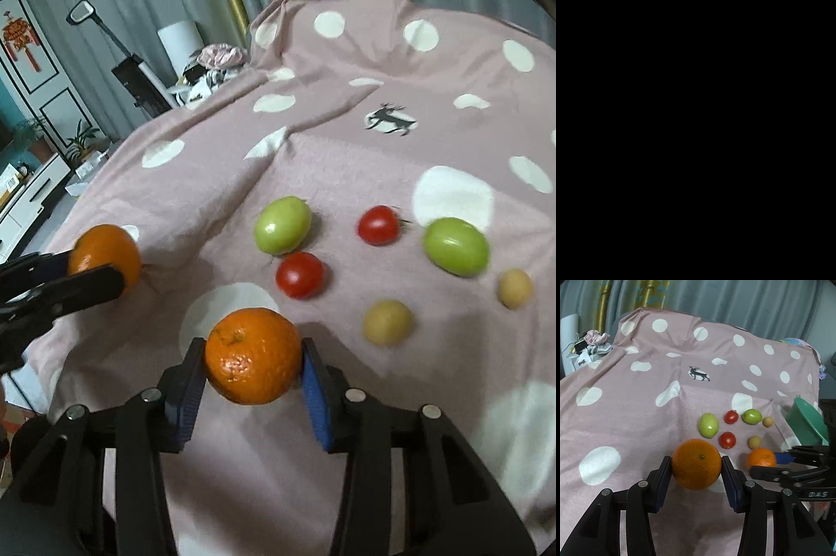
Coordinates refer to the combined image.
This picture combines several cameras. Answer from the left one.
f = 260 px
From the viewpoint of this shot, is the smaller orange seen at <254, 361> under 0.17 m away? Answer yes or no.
yes
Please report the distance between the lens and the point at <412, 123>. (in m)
around 0.262 m
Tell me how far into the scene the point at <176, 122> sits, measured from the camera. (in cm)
around 36.9 cm
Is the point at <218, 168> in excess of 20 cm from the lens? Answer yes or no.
yes
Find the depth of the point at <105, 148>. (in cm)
around 174.3 cm
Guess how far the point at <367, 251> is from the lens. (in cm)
around 17.9 cm
